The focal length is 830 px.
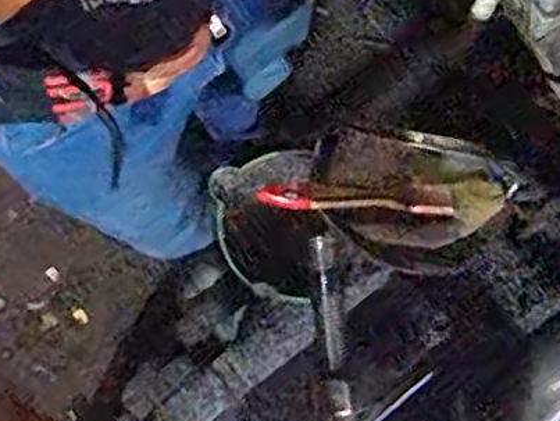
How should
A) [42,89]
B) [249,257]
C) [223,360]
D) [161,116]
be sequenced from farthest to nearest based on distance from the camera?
[223,360] > [249,257] > [161,116] > [42,89]

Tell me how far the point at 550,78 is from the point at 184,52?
374 mm

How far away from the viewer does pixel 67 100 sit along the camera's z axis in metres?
0.513

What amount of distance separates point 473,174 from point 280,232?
159mm

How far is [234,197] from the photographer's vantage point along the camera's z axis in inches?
26.44

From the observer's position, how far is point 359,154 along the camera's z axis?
25.28 inches

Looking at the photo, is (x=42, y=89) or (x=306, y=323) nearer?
(x=42, y=89)

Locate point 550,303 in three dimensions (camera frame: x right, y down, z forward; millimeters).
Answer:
(198, 68, 591)

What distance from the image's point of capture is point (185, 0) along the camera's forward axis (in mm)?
461

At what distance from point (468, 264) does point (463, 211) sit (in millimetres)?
41

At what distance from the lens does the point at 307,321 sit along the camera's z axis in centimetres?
72.9

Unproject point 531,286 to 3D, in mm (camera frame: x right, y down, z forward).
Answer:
(187, 57, 601)

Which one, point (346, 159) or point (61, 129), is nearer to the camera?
point (61, 129)

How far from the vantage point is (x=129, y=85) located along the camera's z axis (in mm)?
513

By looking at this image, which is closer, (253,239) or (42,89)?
(42,89)

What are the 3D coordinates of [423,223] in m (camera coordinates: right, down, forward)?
(0.108, 0.010, 0.618)

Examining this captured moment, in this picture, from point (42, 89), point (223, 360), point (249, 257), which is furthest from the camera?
point (223, 360)

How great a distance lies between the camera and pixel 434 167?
0.628 m

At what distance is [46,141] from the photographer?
1.784 feet

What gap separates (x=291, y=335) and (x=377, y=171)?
180 millimetres

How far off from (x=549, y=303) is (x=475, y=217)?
8.3 cm

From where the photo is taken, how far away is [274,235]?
2.174 ft

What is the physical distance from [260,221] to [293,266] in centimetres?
4.6
